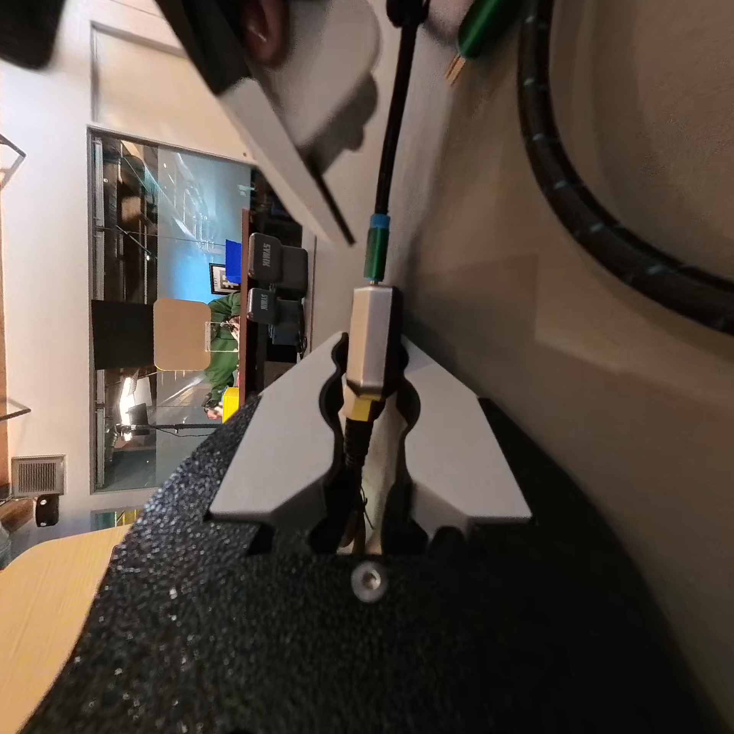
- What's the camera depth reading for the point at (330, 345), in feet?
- 0.4 feet
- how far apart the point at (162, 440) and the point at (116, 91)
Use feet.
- 12.0 feet
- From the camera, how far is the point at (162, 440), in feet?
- 11.7 feet
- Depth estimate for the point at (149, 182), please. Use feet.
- 10.7 feet
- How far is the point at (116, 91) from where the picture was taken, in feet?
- 10.2 feet
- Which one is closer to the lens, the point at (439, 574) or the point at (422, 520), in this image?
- The point at (439, 574)
